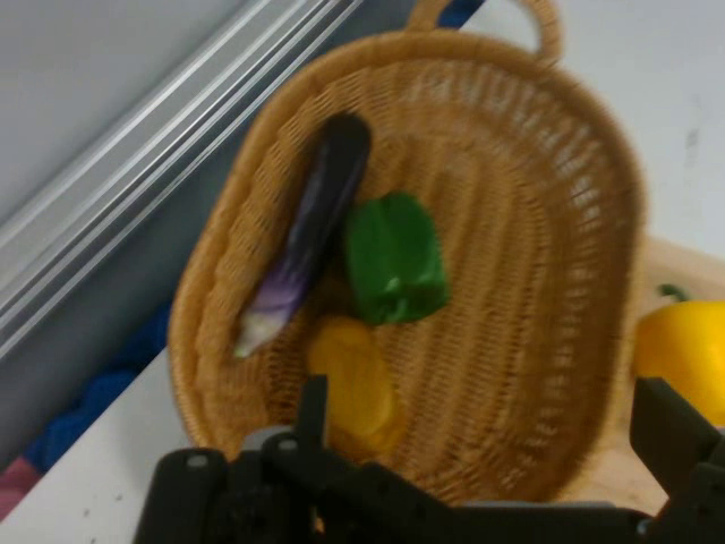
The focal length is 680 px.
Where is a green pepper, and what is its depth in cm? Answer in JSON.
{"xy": [391, 261], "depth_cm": 42.6}
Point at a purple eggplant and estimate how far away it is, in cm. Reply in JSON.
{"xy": [318, 217], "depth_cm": 47.0}
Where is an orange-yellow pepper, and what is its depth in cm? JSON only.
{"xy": [352, 380], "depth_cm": 40.9}
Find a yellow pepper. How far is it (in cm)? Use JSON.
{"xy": [685, 353], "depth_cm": 40.6}
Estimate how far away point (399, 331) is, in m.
0.471
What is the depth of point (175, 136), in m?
0.566
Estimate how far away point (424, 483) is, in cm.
43.1
